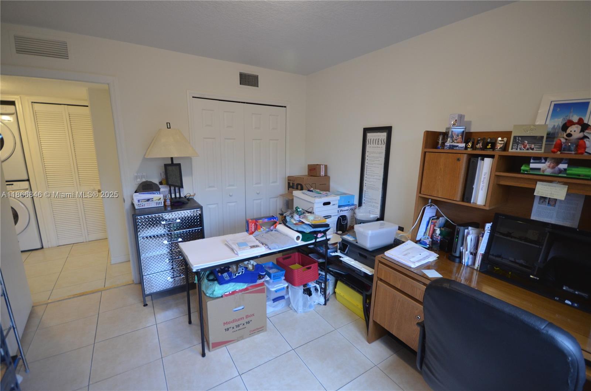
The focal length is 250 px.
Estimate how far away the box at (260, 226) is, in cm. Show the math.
Edge pixels: (246, 227), (278, 222)
Actual span ≈ 31.6 cm
Apparent span = √((278 − 246)² + (227 − 222)²) = 32 px
Depth = focal length × actual span ÷ apparent span = 250 × 31.6 ÷ 32 = 246.9 cm
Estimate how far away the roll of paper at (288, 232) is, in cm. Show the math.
Edge pixels: (276, 225), (301, 240)
Actual span ≈ 26.4 cm
Apparent span = √((301 − 276)² + (240 − 225)²) = 29 px
Depth = focal length × actual span ÷ apparent span = 250 × 26.4 ÷ 29 = 227.6 cm
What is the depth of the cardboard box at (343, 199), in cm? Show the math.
Edge pixels: (331, 192), (355, 205)
Actual span ≈ 29.7 cm
Apparent span = √((355 − 331)² + (205 − 192)²) = 27 px
Depth = focal length × actual span ÷ apparent span = 250 × 29.7 ÷ 27 = 275.0 cm
